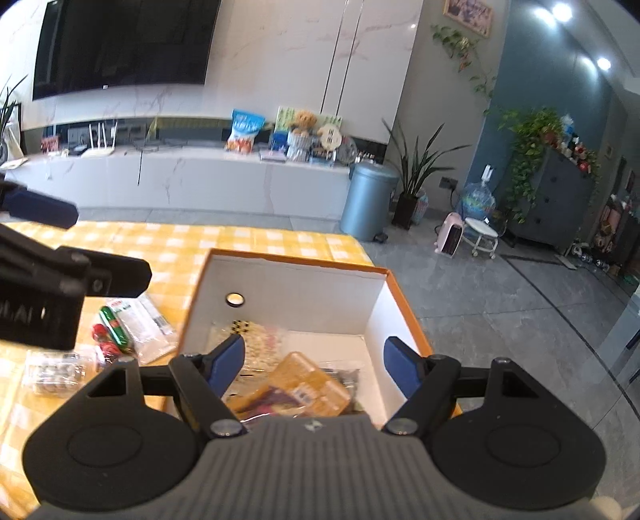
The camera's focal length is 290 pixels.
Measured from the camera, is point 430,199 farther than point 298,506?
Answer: Yes.
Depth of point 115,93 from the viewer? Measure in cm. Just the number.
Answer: 126
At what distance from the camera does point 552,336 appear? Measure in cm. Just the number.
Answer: 122
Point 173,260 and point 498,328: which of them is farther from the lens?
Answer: point 498,328
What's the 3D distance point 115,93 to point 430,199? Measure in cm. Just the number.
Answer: 231
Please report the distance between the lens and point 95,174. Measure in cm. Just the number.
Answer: 128
